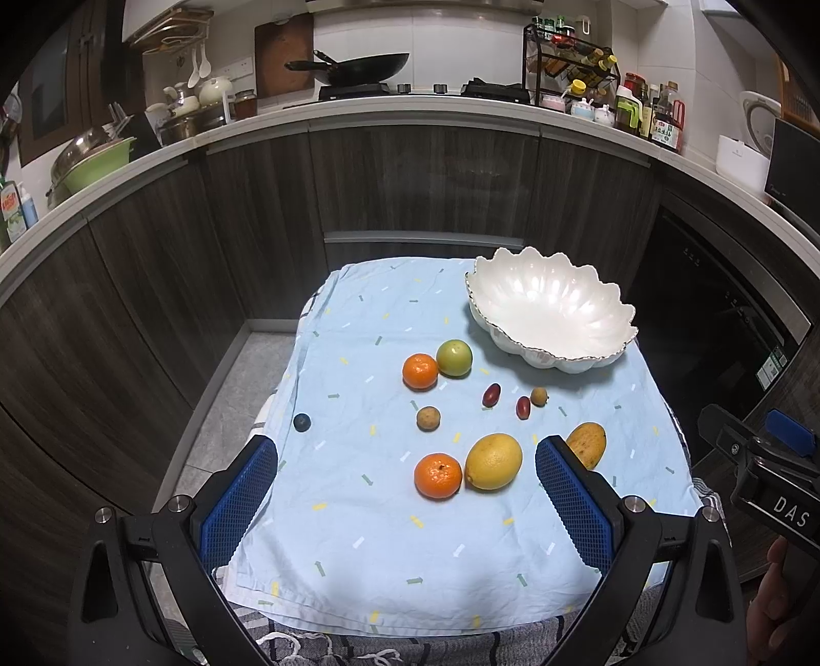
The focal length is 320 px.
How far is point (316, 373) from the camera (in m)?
0.411
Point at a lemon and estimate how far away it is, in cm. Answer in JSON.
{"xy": [493, 459], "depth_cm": 27.5}
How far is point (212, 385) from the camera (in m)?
0.916
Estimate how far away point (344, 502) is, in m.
0.289
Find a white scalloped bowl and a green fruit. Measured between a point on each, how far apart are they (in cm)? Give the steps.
White scalloped bowl: pixel (548, 311), depth: about 50.1 cm
Green fruit: pixel (454, 357), depth: about 39.1 cm
Gap in the image plane: about 19.9 cm
Depth gap = 50.1 - 39.1 = 11.0 cm
Straight-line distance = sqrt(gap in the image plane^2 + depth gap^2) = sqrt(19.9^2 + 11.0^2) = 22.7 cm
